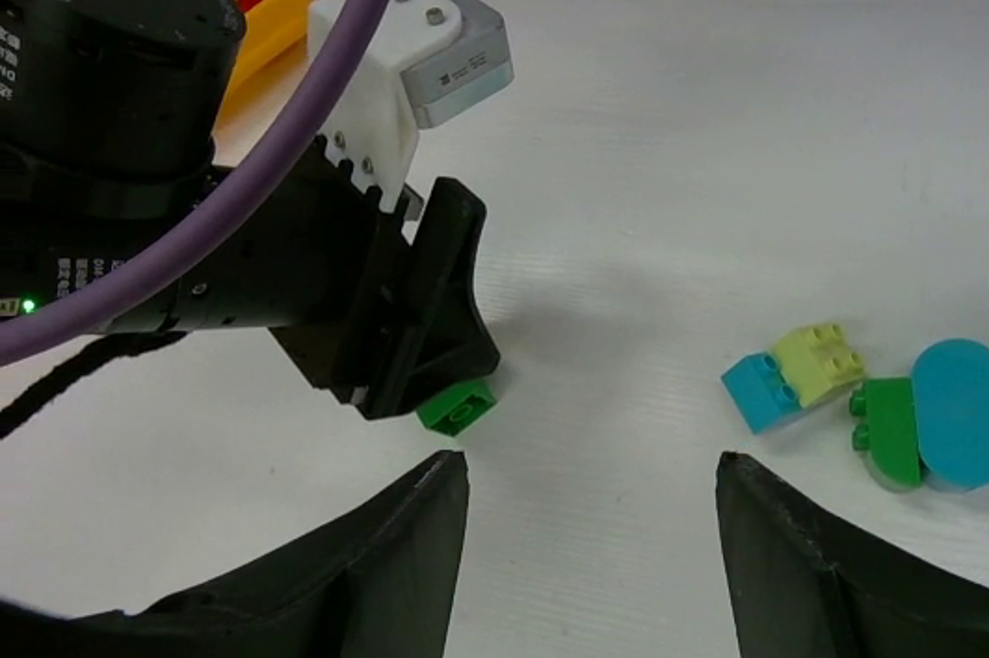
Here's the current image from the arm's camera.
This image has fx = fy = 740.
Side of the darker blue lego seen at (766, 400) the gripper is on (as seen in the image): left
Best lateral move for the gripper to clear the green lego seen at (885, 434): left.
